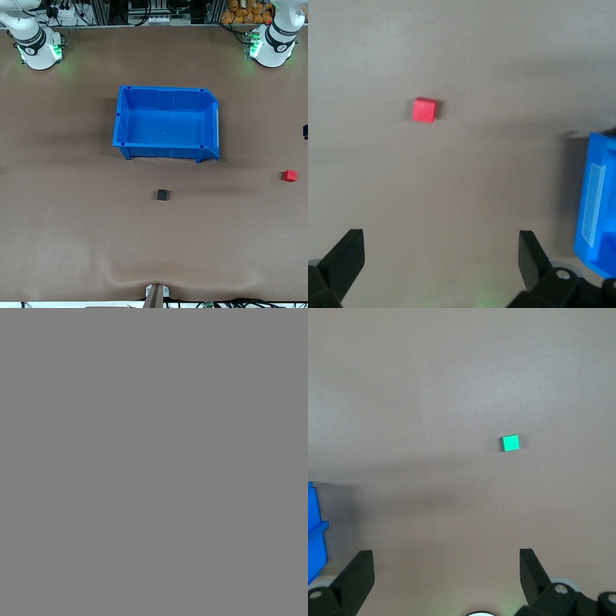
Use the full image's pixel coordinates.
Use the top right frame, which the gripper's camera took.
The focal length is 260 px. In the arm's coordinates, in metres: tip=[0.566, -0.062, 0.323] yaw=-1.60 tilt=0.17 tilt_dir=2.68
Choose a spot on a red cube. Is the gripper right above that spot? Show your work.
Red cube: at (424, 110)
Spot straight below the gripper: (465, 141)
Gap right in the picture ~ -0.063 m
Gap up in the picture ~ 0.057 m
Picture right, in the arm's axes = (cos(yaw), sin(yaw)) = (cos(-1.60), sin(-1.60)) = (-0.029, -1.000)
Picture up, in the arm's axes = (-sin(yaw), cos(yaw)) = (1.000, -0.029)
Move = gap right * picture right + gap up * picture up = -0.063 * (-0.029, -1.000) + 0.057 * (1.000, -0.029) = (0.059, 0.061) m
New position = tip + move = (0.566, -0.062) + (0.059, 0.061) = (0.625, -0.001) m
Length of the move = sqrt(0.059**2 + 0.061**2) = 0.085 m
Lined up (within 0.02 m)? 0.085 >= 0.02, so no
